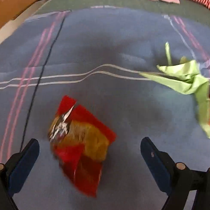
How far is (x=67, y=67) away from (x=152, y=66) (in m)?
0.14

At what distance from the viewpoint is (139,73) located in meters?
0.19

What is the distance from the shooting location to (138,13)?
296mm

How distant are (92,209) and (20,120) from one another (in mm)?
148

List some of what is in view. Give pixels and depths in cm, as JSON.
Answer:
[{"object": "crumpled light-green paper sheet", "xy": [185, 80], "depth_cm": 15.3}, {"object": "crumpled snack packet", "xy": [81, 142], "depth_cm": 11.4}, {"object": "blue striped blanket", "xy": [114, 54], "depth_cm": 21.1}]

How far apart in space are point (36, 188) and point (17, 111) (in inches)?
4.46

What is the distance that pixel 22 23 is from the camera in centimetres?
32.3

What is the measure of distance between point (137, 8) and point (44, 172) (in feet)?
1.52

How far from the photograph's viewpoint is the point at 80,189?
10.3 centimetres

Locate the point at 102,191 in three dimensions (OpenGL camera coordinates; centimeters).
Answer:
(0.0, -9.2, -11.9)

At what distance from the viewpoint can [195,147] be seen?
13.5cm

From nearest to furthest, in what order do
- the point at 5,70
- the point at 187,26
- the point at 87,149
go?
the point at 87,149 < the point at 5,70 < the point at 187,26

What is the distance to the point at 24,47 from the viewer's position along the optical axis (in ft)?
0.79

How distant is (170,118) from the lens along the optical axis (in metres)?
0.15

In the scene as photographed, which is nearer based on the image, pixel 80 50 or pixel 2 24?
pixel 80 50

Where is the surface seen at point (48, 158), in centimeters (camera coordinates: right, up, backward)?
(-6.5, -6.3, -13.5)

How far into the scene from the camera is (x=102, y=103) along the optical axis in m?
0.17

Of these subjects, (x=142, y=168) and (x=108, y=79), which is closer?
(x=142, y=168)
